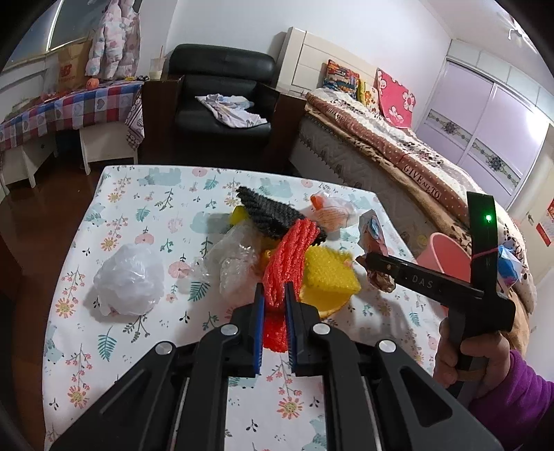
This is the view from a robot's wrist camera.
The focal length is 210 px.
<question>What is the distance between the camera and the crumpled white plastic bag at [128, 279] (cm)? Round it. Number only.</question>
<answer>13</answer>
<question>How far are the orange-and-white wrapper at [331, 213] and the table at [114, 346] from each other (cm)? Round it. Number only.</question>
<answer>29</answer>
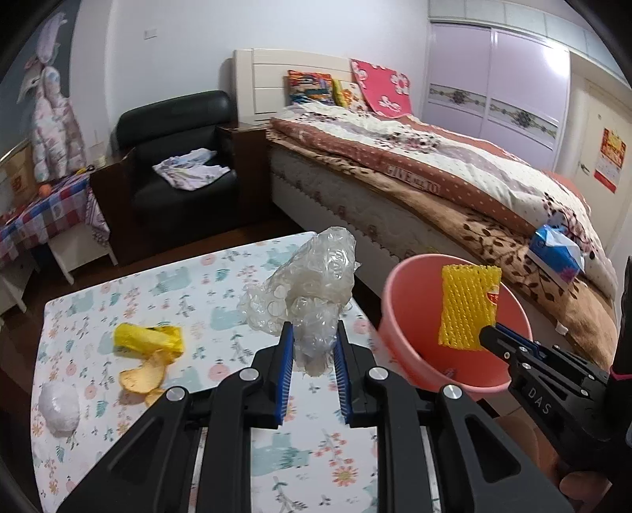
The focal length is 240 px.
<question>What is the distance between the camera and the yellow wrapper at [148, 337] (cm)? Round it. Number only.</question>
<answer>22</answer>
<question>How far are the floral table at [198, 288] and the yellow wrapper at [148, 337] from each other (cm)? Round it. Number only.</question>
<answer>11</answer>
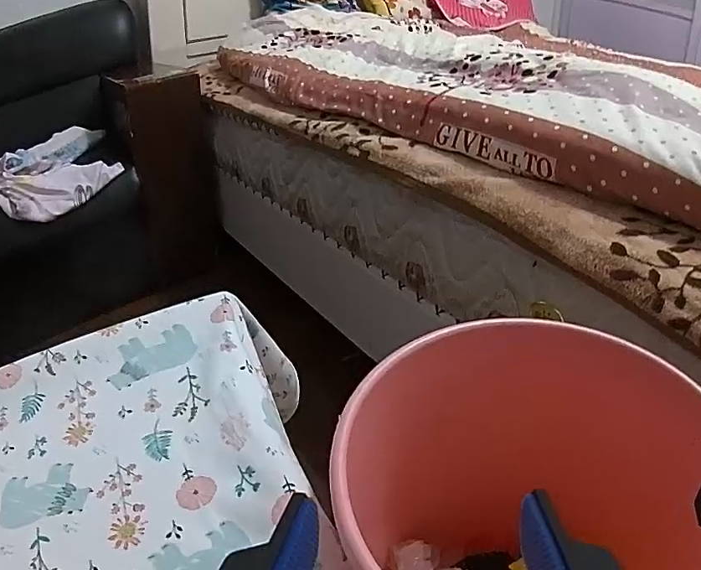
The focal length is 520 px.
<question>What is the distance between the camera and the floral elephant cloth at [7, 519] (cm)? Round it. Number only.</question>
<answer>22</answer>
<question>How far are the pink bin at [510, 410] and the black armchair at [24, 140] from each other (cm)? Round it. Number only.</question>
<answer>150</answer>
